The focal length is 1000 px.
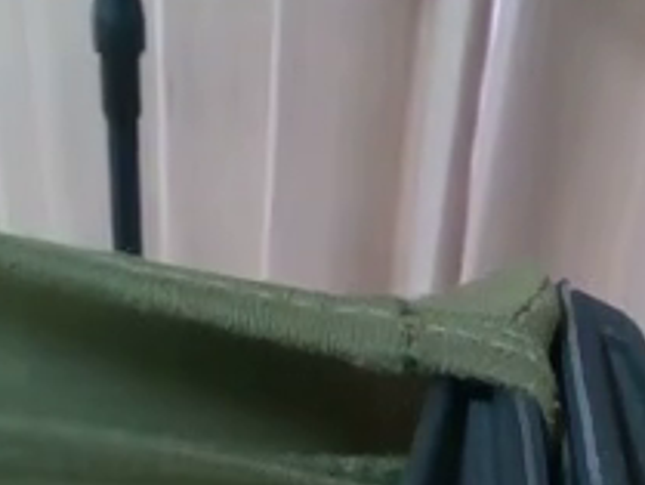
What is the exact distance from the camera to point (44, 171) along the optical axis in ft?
3.794

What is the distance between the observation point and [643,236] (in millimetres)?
752

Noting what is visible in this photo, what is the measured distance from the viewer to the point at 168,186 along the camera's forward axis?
1049 mm

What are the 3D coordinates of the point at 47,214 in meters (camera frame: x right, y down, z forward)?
(-0.300, -0.027, 1.193)

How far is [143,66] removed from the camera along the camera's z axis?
0.990 meters

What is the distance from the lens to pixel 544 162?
2.550 ft

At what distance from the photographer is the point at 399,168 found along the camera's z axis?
0.869 meters

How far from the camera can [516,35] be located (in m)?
0.750

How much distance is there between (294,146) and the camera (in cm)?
92.0

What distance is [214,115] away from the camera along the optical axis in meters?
0.982

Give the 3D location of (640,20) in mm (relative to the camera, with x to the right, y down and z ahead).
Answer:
(223, -154, 698)

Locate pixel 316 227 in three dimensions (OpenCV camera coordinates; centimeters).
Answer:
(-0.1, -1.2, 94.2)

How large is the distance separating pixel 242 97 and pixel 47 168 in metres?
0.300

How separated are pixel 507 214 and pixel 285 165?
0.730 ft
